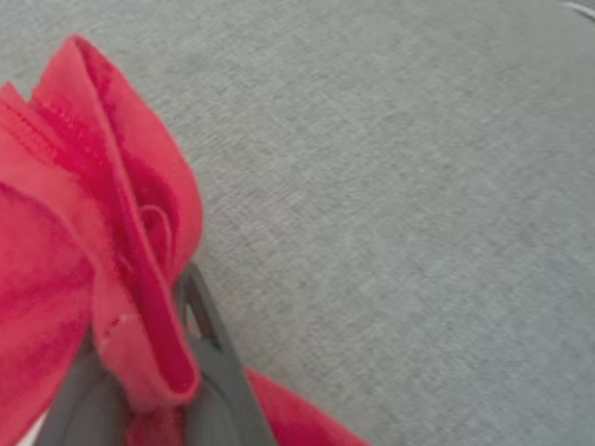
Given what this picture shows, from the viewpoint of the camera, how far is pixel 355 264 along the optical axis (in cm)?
16.0

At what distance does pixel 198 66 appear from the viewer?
0.186 m

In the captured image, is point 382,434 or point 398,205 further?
point 398,205

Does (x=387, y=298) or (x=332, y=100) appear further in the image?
(x=332, y=100)

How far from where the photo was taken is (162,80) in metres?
0.181

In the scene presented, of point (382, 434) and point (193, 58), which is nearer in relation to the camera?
point (382, 434)

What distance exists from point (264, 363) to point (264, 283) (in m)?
0.024

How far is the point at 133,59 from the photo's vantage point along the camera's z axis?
184mm

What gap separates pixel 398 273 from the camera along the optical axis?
0.161m

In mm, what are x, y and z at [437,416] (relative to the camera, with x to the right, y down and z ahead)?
(37, 52, 146)

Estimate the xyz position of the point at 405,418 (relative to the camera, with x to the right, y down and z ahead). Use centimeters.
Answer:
(2.9, 5.3, 14.4)

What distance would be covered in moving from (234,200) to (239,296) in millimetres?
32

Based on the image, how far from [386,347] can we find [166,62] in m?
0.123

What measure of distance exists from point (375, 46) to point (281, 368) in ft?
0.401

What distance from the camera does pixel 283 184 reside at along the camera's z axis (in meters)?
0.169

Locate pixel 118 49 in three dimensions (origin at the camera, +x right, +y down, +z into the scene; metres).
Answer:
(-0.066, -0.066, 0.186)

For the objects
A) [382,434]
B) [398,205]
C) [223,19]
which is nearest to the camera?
[382,434]

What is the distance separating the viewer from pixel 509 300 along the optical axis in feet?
0.535

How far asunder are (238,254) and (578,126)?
0.123 metres

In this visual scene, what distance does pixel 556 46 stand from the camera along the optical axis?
0.211 m

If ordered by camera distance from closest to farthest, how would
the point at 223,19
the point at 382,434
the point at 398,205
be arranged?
the point at 382,434 < the point at 398,205 < the point at 223,19

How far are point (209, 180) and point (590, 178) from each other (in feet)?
0.395

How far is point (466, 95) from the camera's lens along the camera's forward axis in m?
0.195
